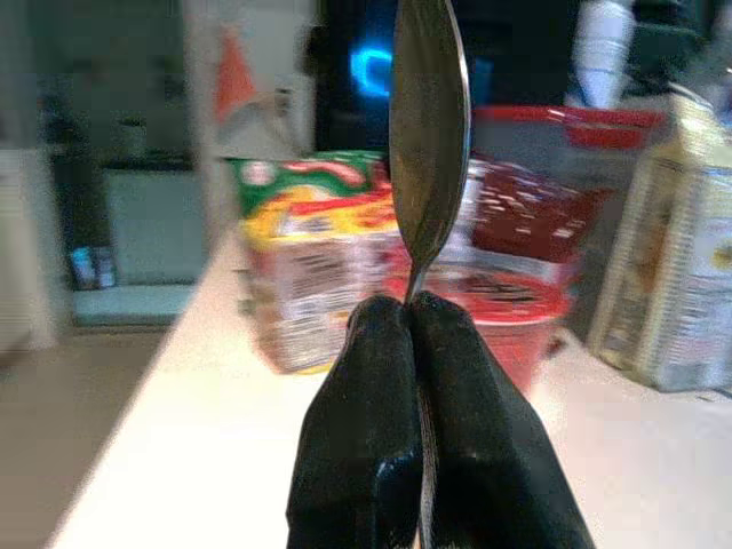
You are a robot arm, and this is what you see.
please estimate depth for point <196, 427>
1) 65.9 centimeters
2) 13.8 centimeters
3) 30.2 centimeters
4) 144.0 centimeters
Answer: 3
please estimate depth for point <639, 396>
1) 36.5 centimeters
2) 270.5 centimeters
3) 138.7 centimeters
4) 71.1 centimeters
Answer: 1
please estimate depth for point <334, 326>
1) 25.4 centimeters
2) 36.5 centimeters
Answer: 2
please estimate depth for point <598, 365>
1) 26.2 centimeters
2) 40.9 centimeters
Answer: 2
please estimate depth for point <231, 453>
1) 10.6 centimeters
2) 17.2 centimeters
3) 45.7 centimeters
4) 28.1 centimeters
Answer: 4
